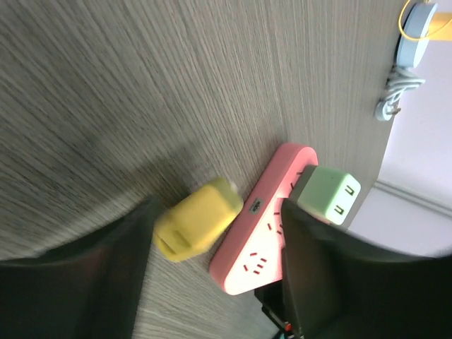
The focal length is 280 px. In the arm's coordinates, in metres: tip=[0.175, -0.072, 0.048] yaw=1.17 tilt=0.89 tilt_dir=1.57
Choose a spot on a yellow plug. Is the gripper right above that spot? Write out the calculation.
Yellow plug: at (193, 227)
Where the gripper would land: (170, 176)
Gap right in the image ≈ -0.013 m (as if seen from straight overhead; perspective puts the point's pixel right of the landing spot)
Gap up in the image ≈ -0.014 m
Image right, in the arm's axes = (cos(yaw), sin(yaw)) = (cos(1.17), sin(1.17)) = (0.390, 0.921)
Image up, in the arm's axes = (-sin(yaw), cos(yaw)) = (-0.921, 0.390)
Move = gap right * image right + gap up * image up = -0.013 * (0.390, 0.921) + (-0.014) * (-0.921, 0.390) = (0.008, -0.017) m
Goal = tip + move = (0.175, -0.072) + (0.008, -0.017) = (0.183, -0.089) m
Distance to move = sqrt(0.008^2 + (-0.017)^2) = 0.019 m
Lined up (within 0.02 m)? 0.019 < 0.02, so yes
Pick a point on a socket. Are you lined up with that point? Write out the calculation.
Socket: at (272, 226)
Where the gripper would land: (170, 176)
Gap right in the image ≈ 0.080 m
Gap up in the image ≈ -0.080 m
Image right, in the arm's axes = (cos(yaw), sin(yaw)) = (cos(1.17), sin(1.17)) = (0.390, 0.921)
Image up, in the arm's axes = (-sin(yaw), cos(yaw)) = (-0.921, 0.390)
Move = gap right * image right + gap up * image up = 0.080 * (0.390, 0.921) + (-0.080) * (-0.921, 0.390) = (0.105, 0.042) m
Goal = tip + move = (0.175, -0.072) + (0.105, 0.042) = (0.280, -0.030) m
Distance to move = sqrt(0.105^2 + 0.042^2) = 0.113 m
Lined up (within 0.02 m)? 0.113 >= 0.02, so no
